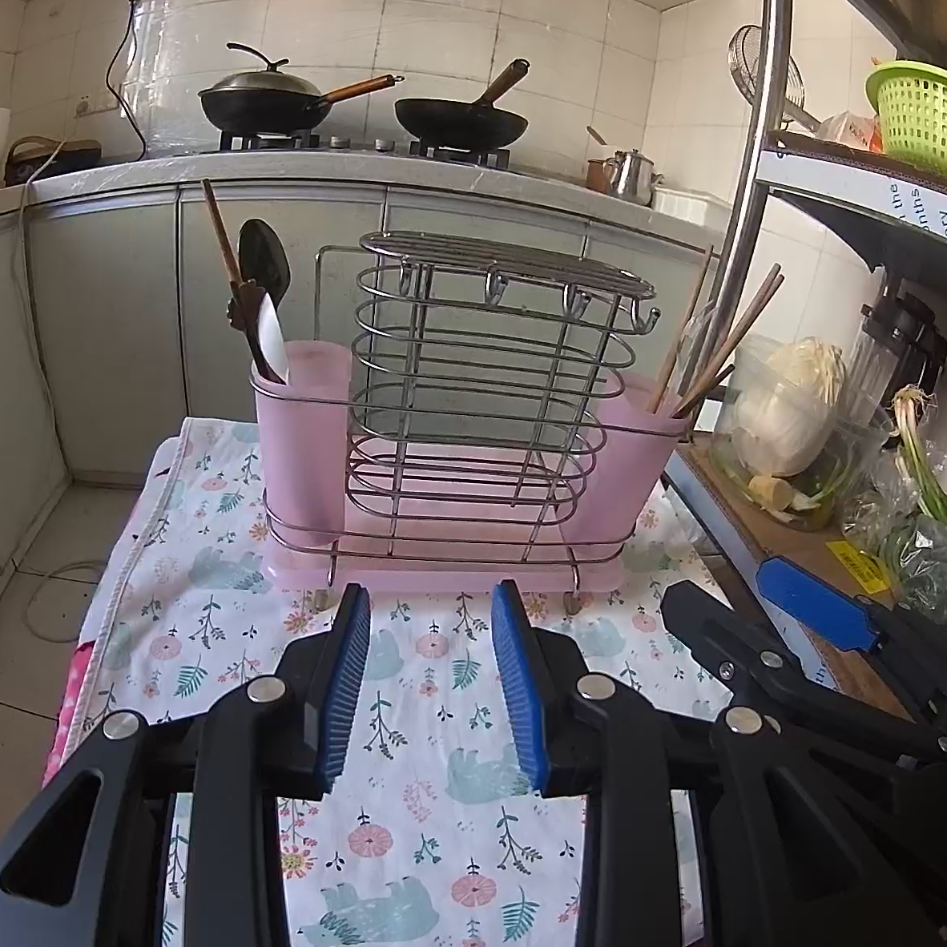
What is the depth value of the utensil rack located at [440, 462]?

43.2 centimeters

Could a parallel gripper set to 8.7 centimeters close around the pink cup located at [302, 437]?

yes

Give me the range from the camera to the pink cup located at [302, 437].

26.7 centimeters

